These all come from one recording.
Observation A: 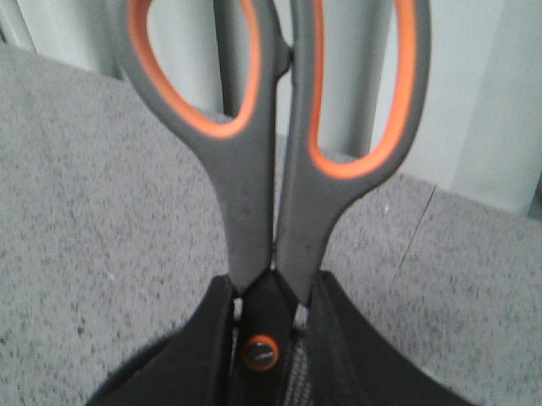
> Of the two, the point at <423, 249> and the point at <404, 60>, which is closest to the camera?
point at <404, 60>
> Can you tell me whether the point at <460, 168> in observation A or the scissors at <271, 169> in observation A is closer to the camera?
scissors at <271, 169> in observation A
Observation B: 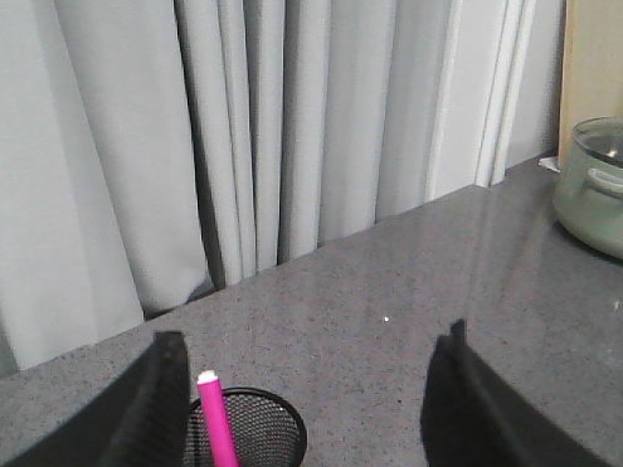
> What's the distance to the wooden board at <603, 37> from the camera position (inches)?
44.5
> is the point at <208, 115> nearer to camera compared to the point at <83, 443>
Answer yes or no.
No.
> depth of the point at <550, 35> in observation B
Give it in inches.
41.4
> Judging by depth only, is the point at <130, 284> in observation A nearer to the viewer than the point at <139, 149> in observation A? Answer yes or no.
Yes.
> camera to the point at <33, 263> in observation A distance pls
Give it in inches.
10.4
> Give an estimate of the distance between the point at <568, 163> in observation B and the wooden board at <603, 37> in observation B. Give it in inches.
16.3
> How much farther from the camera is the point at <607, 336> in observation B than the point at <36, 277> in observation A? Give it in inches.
16.9
